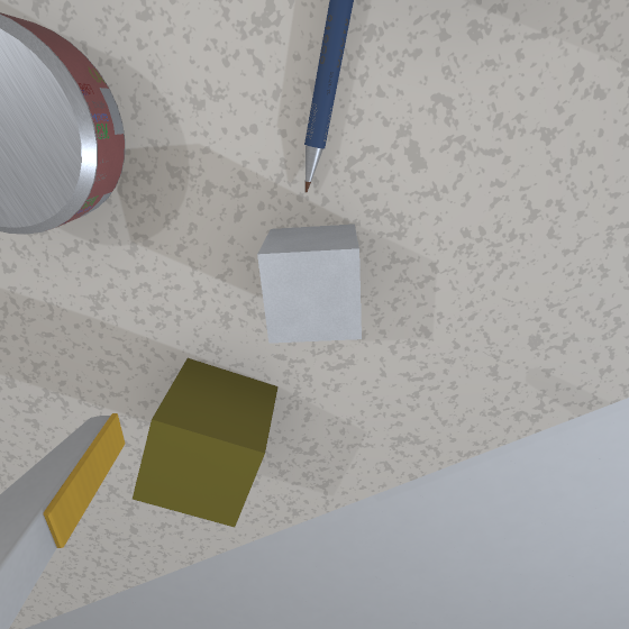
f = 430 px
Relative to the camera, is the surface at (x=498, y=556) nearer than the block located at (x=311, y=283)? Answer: no
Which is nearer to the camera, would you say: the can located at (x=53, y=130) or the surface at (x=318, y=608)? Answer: the can located at (x=53, y=130)
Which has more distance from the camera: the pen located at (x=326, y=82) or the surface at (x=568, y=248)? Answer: the surface at (x=568, y=248)
